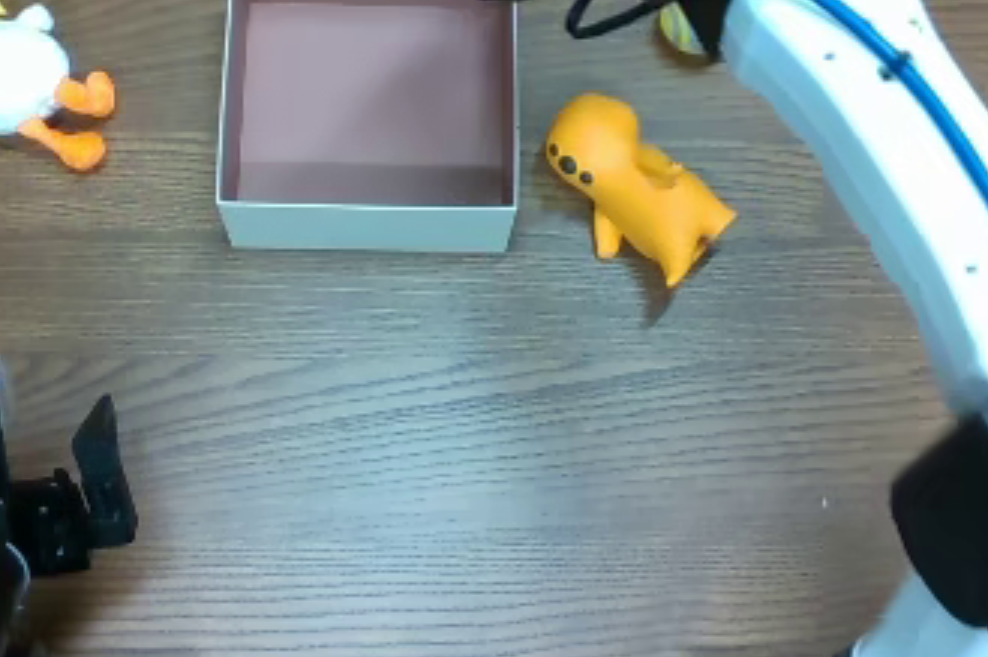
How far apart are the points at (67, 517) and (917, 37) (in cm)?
47.9
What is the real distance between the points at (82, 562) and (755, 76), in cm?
43.8
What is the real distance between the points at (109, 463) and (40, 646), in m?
0.10
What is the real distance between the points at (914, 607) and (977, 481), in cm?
17.7
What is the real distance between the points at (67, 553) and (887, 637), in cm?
41.6
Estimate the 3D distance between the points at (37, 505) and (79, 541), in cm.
3.2
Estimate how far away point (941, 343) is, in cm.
48.4
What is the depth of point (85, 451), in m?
0.72
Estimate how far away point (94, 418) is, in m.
0.76
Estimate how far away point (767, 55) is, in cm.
52.2
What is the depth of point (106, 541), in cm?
74.8
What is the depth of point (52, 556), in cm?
72.5
